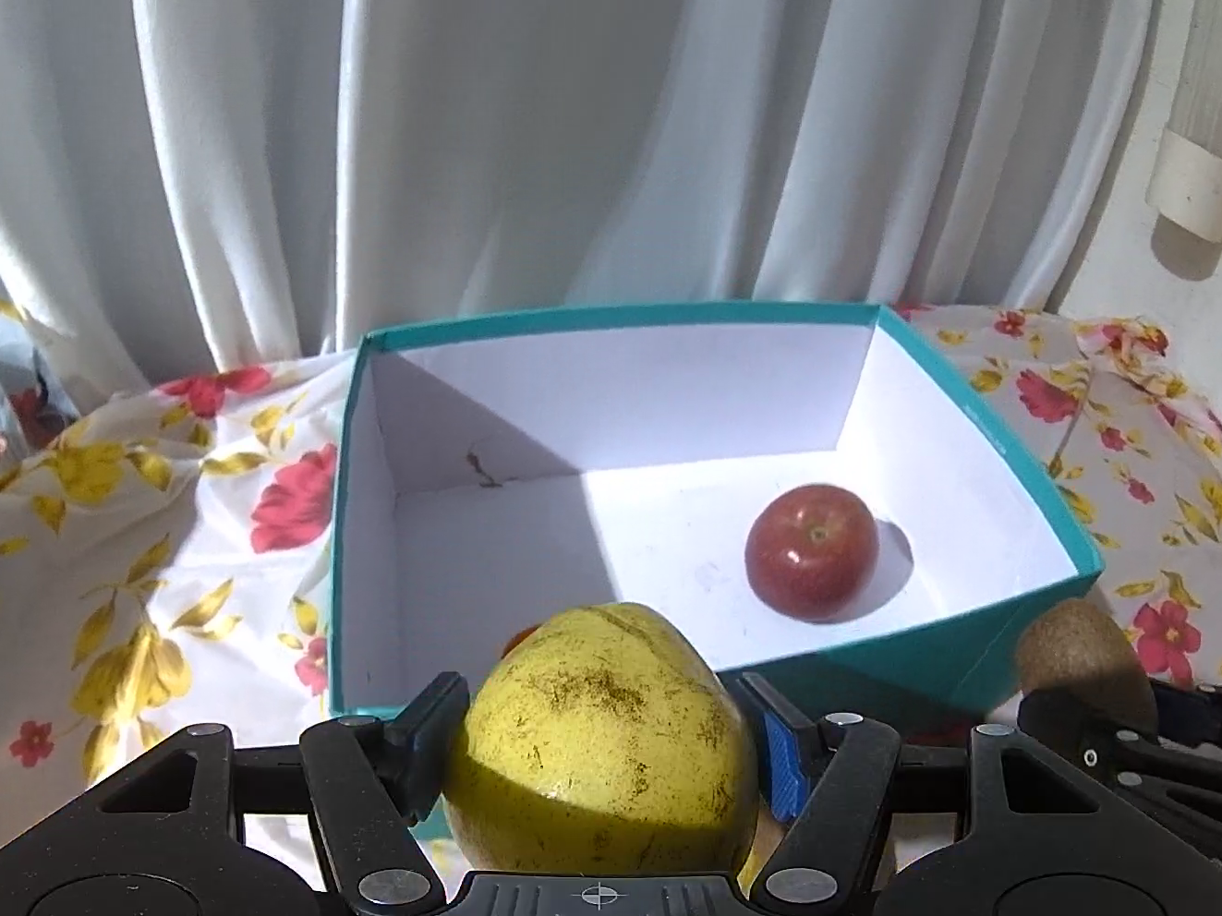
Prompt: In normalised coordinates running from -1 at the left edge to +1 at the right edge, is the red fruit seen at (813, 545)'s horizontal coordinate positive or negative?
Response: positive

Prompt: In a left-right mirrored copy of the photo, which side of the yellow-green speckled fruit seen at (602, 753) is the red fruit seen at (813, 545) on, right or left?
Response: left

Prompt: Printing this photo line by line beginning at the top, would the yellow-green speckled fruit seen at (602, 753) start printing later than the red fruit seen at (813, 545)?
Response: yes

